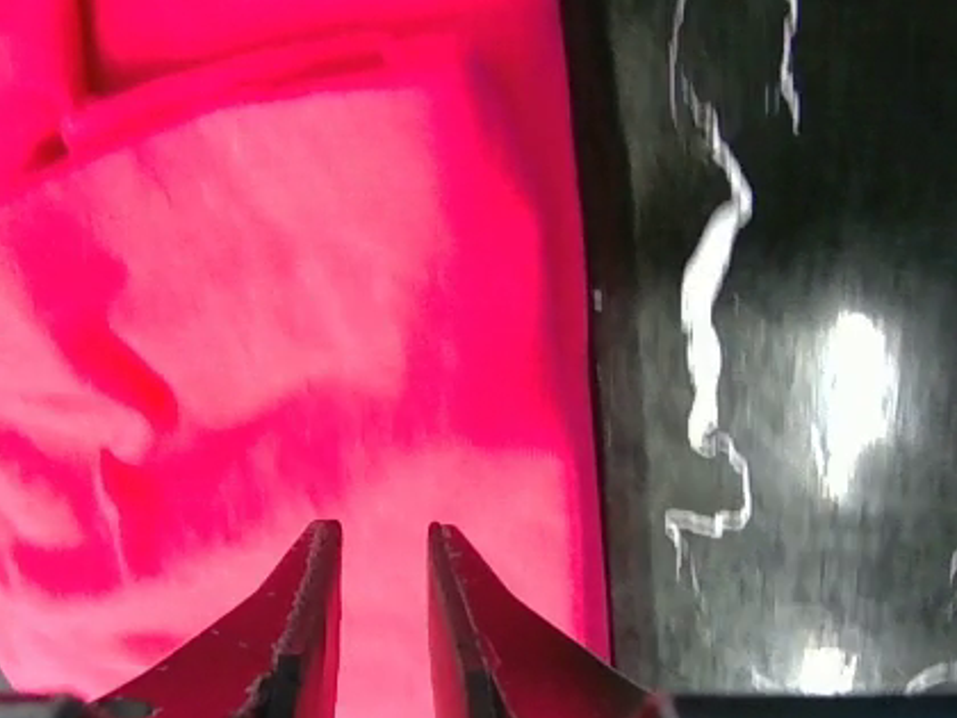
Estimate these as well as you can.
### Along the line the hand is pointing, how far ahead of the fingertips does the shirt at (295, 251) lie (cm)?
5.5

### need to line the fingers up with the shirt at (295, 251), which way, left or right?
left

